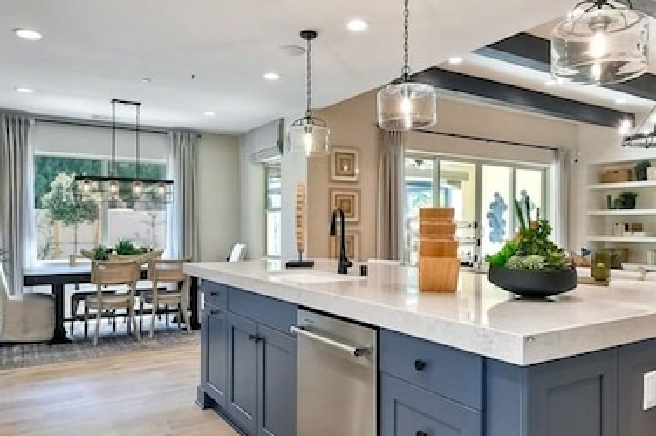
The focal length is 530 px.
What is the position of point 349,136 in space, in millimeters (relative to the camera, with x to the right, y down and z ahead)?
(285, -1024, 6763)

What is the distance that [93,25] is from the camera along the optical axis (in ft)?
12.5

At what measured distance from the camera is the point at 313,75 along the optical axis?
4.99 m

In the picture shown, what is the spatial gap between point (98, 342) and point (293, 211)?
2.63 m

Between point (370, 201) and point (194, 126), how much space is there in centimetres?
282

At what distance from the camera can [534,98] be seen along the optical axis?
7039mm

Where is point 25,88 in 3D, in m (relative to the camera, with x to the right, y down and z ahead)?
(-3.12, -1.34, 5.62)

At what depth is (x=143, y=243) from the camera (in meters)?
7.89

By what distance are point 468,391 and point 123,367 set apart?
3.98m

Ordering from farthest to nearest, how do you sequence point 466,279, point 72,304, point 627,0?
point 72,304
point 627,0
point 466,279

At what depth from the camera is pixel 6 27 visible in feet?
12.6

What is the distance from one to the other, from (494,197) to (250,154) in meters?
4.04

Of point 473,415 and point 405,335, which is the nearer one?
point 473,415

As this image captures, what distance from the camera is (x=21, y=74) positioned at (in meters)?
5.08

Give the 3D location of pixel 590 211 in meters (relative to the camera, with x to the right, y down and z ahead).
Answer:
(4.64, -0.10, 9.24)

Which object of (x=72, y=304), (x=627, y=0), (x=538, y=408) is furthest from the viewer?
(x=72, y=304)

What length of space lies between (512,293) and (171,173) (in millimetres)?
6611

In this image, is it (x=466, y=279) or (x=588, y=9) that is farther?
(x=466, y=279)

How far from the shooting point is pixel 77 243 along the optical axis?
7430 millimetres

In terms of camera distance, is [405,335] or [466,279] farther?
[466,279]

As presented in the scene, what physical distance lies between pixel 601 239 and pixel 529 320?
8715 mm

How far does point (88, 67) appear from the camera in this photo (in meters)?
4.83

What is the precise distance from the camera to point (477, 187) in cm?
840
